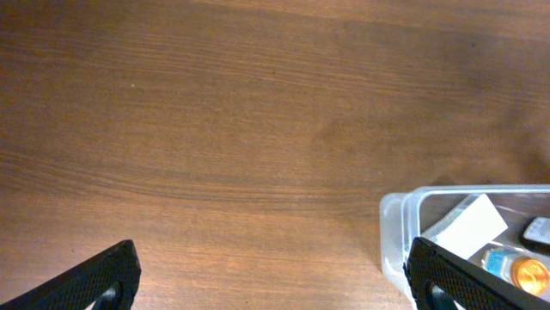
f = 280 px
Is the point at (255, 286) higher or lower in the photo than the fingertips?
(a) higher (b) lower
(b)

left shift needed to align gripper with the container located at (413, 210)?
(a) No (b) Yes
(a)

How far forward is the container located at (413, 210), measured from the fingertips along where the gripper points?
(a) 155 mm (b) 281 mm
(a)

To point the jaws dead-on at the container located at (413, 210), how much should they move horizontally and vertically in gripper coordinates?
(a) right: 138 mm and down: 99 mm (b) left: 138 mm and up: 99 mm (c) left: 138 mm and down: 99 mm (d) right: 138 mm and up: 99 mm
(a)

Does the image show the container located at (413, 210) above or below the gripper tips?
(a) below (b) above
(b)

